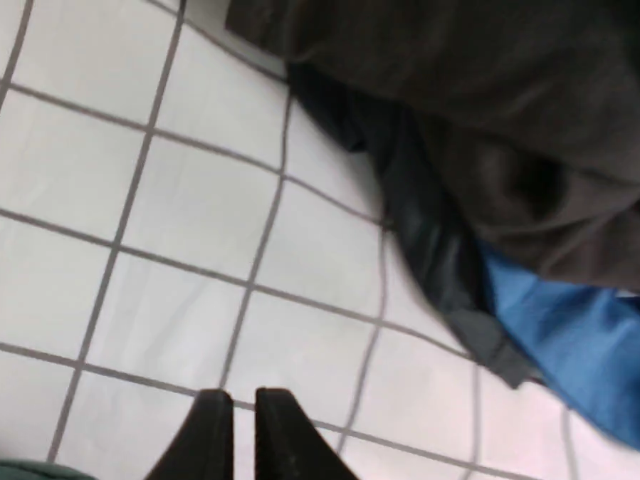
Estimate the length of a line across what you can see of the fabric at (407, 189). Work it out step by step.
Physical size ≈ 12.7 cm
Endpoints: (338, 82), (529, 375)
Size in pixels = √((529 - 338)² + (375 - 82)²) = 350 px
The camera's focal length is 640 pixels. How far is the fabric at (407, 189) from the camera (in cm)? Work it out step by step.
Distance = focal length × physical size / size in pixels = 640 × 12.7 / 350 = 23.2 cm
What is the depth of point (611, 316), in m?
0.242
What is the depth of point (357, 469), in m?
0.218
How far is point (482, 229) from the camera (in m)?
0.227
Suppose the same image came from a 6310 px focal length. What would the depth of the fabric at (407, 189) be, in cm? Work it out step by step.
Distance = focal length × physical size / size in pixels = 6310 × 12.7 / 350 = 229.0 cm
